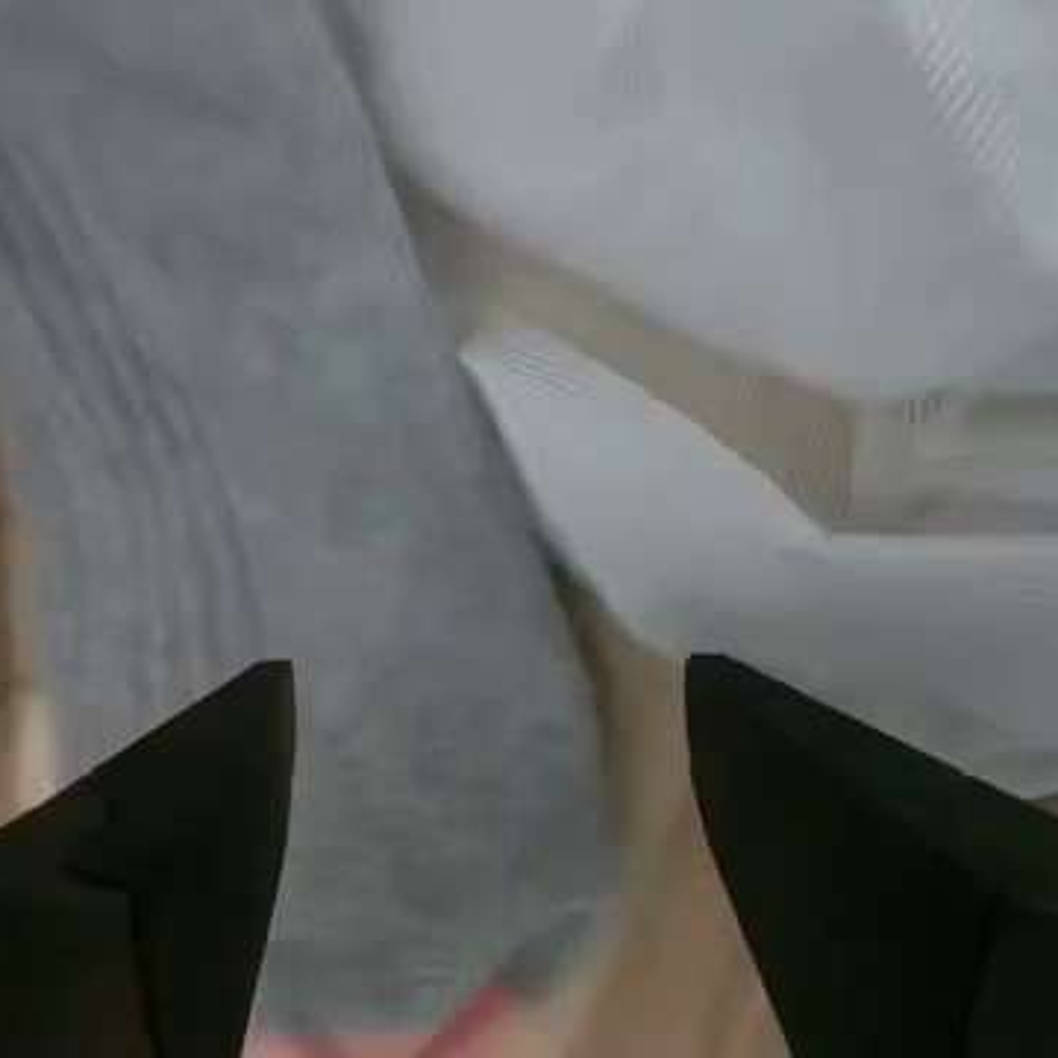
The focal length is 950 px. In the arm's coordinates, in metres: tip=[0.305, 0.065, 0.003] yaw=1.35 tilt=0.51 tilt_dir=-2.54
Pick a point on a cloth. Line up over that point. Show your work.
Cloth: at (274, 509)
Going straight down, the gripper lands at: (544, 682)
Gap right in the image ≈ -0.040 m
Gap up in the image ≈ 0.024 m
Image right, in the arm's axes = (cos(yaw), sin(yaw)) = (cos(1.35), sin(1.35)) = (0.219, 0.976)
Image up, in the arm's axes = (-sin(yaw), cos(yaw)) = (-0.976, 0.219)
Move = gap right × image right + gap up × image up = -0.040 × (0.219, 0.976) + 0.024 × (-0.976, 0.219) = (-0.032, -0.034) m
Goal = tip + move = (0.305, 0.065) + (-0.032, -0.034) = (0.273, 0.031) m
Length of the move = √((-0.032)² + (-0.034)²) = 0.047 m
Lined up already (within 0.02 m)? 0.047 ≥ 0.02, so no
